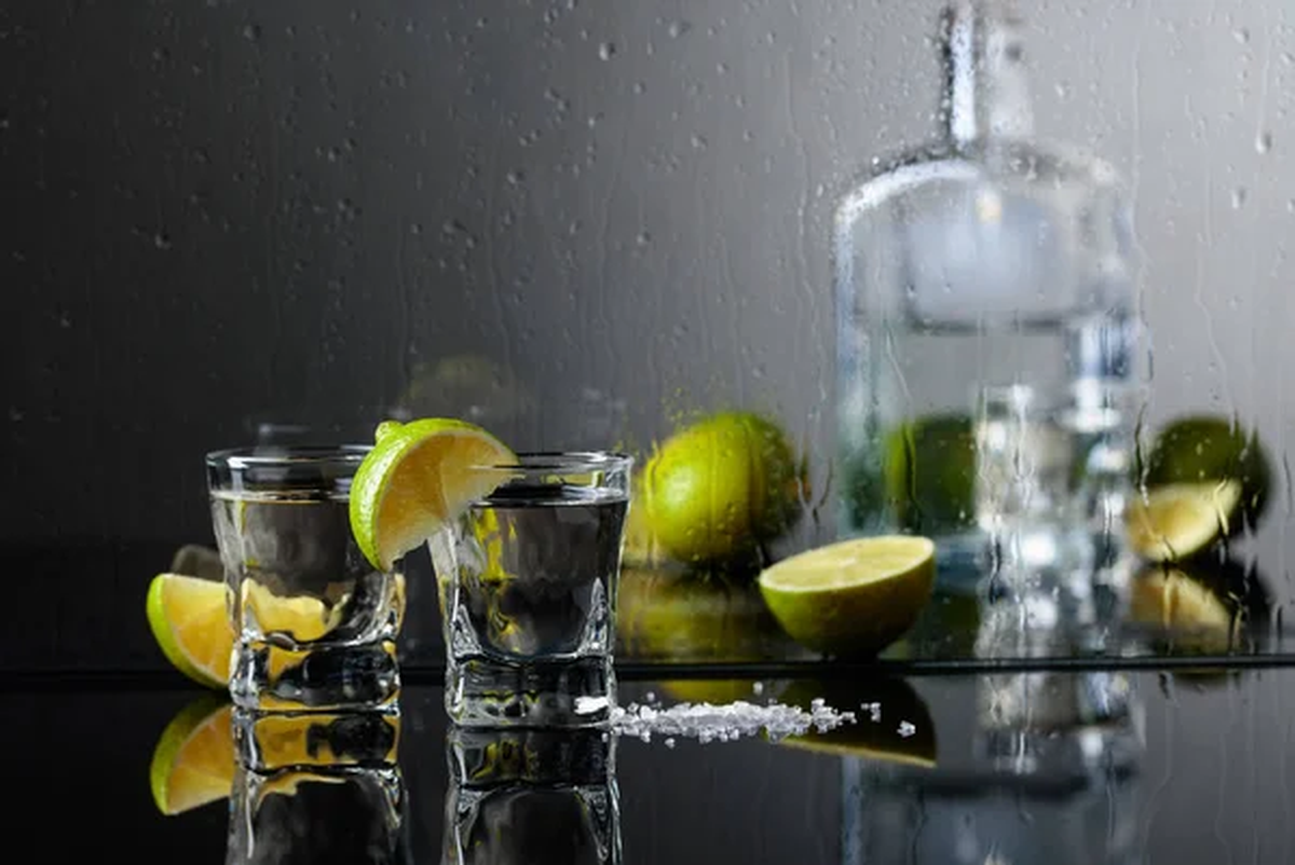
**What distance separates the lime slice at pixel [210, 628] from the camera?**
32.5 inches

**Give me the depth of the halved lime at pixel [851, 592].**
32.8 inches

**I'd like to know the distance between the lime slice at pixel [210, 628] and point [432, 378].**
4.1 inches

